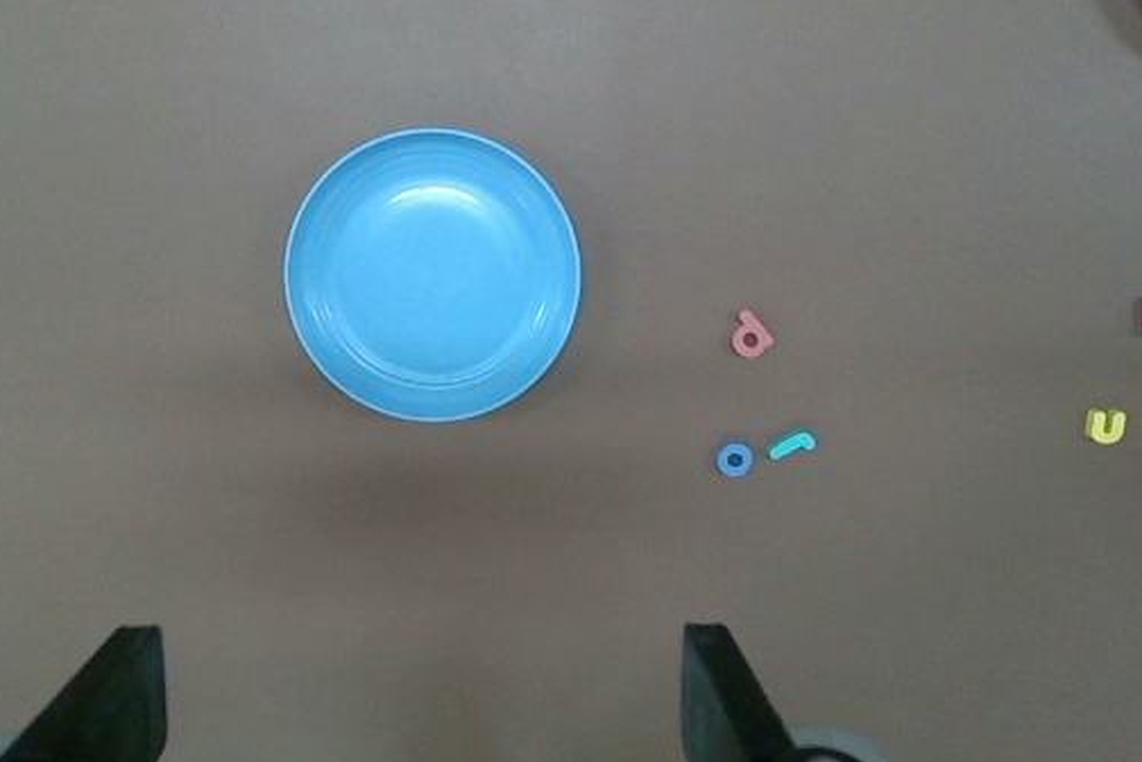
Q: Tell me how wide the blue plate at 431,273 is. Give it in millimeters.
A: about 199 millimeters
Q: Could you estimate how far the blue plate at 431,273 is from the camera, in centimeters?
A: about 60.9 centimeters
